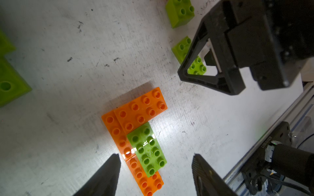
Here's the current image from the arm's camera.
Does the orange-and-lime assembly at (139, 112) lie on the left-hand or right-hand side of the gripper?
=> Left
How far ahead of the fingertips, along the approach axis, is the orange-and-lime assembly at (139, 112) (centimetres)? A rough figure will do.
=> Around 5cm
